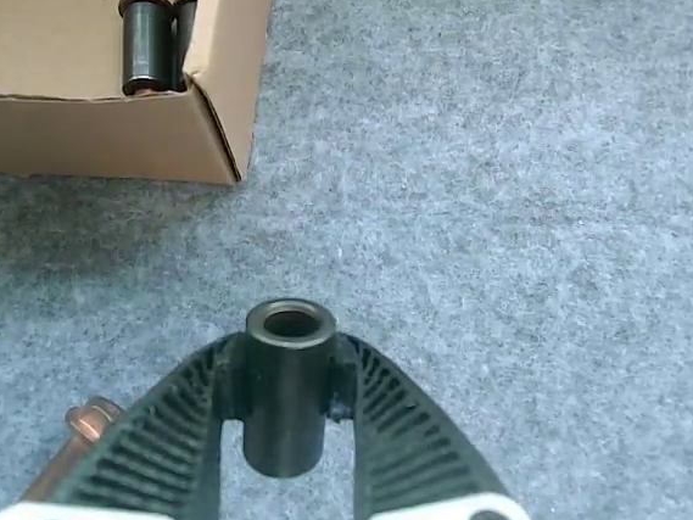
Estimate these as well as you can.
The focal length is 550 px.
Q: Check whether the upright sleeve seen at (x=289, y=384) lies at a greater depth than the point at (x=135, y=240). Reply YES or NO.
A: NO
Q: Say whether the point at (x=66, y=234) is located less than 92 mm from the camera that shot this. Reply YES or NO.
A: NO
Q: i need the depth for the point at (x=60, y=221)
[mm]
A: 198
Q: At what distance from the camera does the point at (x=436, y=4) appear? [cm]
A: 22.4
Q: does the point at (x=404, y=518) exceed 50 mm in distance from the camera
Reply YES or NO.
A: YES
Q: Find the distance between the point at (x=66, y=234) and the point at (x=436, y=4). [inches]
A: 6.7
